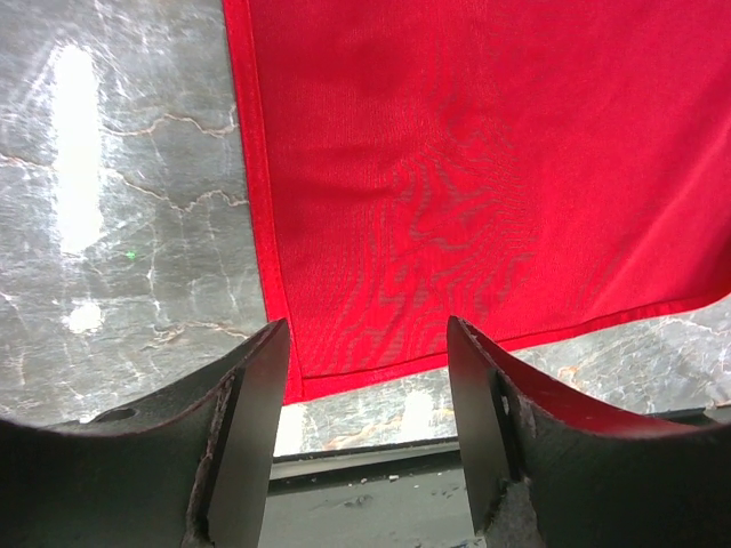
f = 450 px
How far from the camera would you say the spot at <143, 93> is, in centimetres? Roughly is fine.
about 14 centimetres
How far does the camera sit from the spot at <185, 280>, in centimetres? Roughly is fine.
about 16 centimetres
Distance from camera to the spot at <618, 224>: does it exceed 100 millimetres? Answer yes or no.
yes
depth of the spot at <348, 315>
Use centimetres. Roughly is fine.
about 20 centimetres
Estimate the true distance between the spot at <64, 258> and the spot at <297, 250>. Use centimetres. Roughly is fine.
about 8 centimetres
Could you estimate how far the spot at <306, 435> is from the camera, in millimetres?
about 212 millimetres
